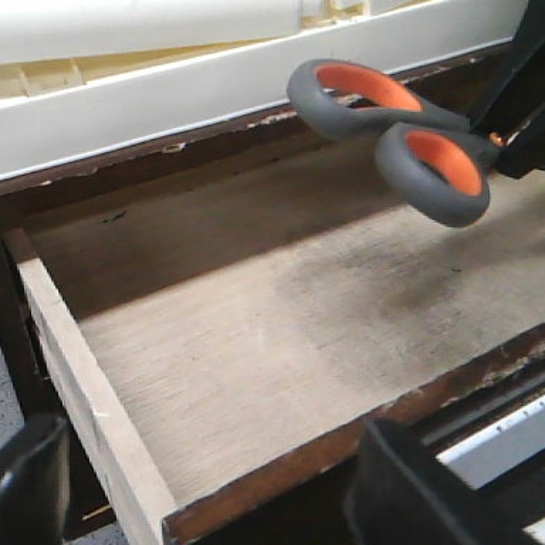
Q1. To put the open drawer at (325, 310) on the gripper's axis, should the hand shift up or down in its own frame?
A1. Down.

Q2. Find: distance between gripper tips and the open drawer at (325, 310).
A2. Approx. 22.4cm.

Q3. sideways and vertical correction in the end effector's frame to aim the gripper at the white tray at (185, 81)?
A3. 0.8cm left; 4.4cm up.

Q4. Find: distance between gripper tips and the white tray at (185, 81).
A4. Approx. 18.5cm.

